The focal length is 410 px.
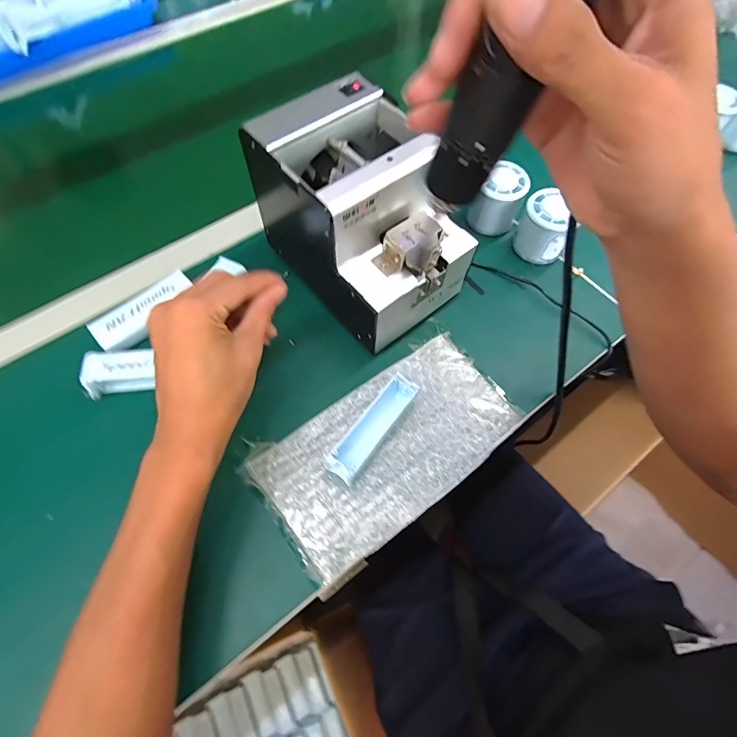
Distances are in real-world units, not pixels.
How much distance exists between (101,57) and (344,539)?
0.810 meters

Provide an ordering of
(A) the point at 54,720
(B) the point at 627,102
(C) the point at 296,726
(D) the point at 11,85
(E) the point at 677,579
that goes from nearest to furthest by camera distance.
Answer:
1. (B) the point at 627,102
2. (A) the point at 54,720
3. (D) the point at 11,85
4. (C) the point at 296,726
5. (E) the point at 677,579

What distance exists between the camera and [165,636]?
0.259m

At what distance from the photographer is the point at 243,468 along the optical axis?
0.352m

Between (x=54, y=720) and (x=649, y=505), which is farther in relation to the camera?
(x=649, y=505)

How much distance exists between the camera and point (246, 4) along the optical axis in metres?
0.722

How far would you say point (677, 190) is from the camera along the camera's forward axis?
16.1cm

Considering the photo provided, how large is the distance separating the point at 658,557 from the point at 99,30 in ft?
4.887

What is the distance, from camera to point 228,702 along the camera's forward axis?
2.445 ft

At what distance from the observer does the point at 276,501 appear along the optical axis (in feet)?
1.111

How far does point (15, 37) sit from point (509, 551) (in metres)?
0.975

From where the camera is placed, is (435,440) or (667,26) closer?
(667,26)

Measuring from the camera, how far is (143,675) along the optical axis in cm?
24.0

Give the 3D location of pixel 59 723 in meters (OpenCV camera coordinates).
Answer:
(-0.169, 0.193, 0.222)

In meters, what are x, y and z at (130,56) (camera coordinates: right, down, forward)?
(-0.391, -0.512, 0.669)

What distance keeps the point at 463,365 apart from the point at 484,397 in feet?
0.122

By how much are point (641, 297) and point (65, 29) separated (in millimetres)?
842

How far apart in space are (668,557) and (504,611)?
0.762 m

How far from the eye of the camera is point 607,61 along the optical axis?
13.7cm

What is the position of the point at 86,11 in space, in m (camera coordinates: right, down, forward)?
(-0.428, -0.542, 0.618)

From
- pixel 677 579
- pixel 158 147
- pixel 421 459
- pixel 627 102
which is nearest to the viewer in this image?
pixel 627 102

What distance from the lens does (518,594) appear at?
0.448 metres
